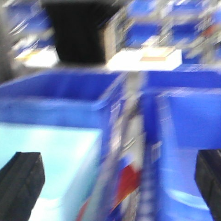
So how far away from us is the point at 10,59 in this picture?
0.918 m
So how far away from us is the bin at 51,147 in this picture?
0.453 m
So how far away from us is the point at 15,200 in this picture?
0.090 m
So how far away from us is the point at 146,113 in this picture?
0.702 m
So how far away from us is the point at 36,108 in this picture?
0.519 m
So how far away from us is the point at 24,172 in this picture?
0.102 m
